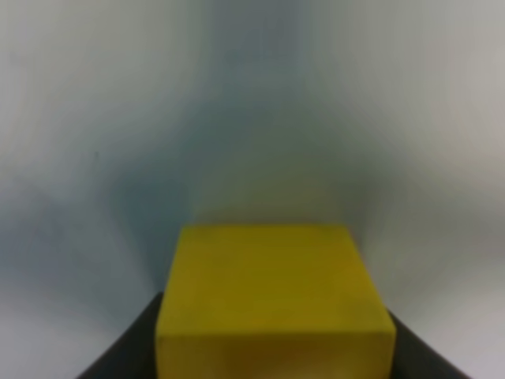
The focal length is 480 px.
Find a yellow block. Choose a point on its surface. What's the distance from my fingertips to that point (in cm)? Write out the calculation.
Where the fingertips would meet: at (269, 309), depth ≈ 12.4 cm
Yellow block: at (265, 302), depth ≈ 8.6 cm
Forward = object depth - fingertip depth = 8.6 - 12.4 = -3.8 cm
Right of the fingertips ≈ -0.2 cm
Down from the fingertips ≈ -1.1 cm
Straight-line distance = sqrt(forward^2 + right^2 + down^2) = sqrt((-3.8)^2 + (-0.2)^2 + (-1.1)^2) = 4.0 cm
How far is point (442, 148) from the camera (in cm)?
11.3
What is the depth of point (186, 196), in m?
0.117
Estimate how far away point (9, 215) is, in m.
0.118
